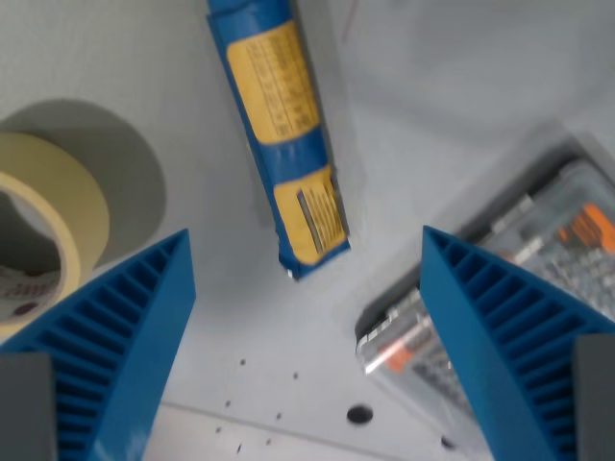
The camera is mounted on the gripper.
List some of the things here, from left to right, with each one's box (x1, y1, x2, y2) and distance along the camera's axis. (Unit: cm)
masking tape roll: [0, 133, 110, 340], 28.4 cm
blue and yellow packet: [208, 0, 349, 279], 26.7 cm
clear plastic case: [357, 160, 615, 451], 31.9 cm

